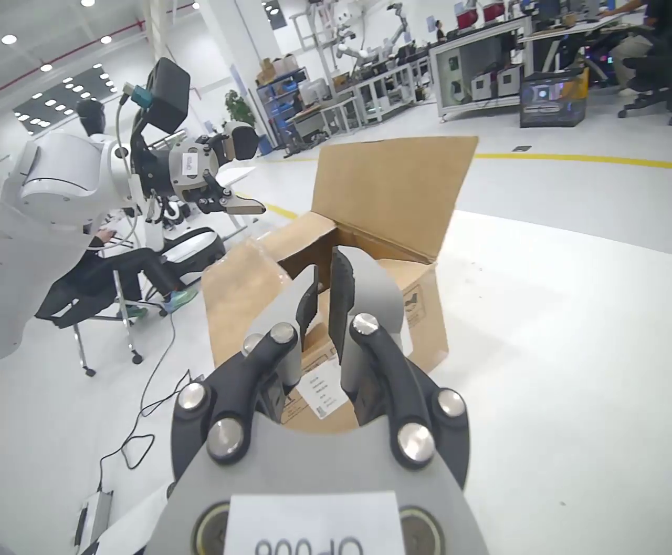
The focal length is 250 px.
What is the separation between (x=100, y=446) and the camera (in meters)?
1.173

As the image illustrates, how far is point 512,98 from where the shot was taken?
244.8 cm

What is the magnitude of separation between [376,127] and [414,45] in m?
1.983

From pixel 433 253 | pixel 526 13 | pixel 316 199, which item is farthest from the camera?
pixel 526 13

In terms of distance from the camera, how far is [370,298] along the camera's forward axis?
9.5 cm

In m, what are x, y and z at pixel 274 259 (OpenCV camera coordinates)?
(-0.078, -0.014, 0.379)

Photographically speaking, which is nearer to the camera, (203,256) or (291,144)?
(203,256)

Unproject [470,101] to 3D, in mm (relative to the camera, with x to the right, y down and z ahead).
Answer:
(1753, -2021, 2895)

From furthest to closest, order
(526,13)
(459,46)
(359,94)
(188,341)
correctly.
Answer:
(359,94) > (459,46) > (526,13) > (188,341)

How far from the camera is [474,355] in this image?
0.322m

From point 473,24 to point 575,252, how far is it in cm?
394.4

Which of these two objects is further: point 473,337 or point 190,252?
point 190,252

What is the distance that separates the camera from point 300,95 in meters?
5.490

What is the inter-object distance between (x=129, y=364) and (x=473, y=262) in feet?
6.766

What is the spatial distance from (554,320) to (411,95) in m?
5.717

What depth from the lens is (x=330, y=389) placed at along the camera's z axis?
25.0cm

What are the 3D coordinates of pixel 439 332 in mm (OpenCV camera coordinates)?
(136, 76, 299)

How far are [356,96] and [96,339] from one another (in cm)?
534.4

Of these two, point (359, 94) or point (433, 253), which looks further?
point (359, 94)

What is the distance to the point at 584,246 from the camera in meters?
0.370

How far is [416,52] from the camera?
4650mm

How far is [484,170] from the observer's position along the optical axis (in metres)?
1.894

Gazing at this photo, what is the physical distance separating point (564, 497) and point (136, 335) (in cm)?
241.8
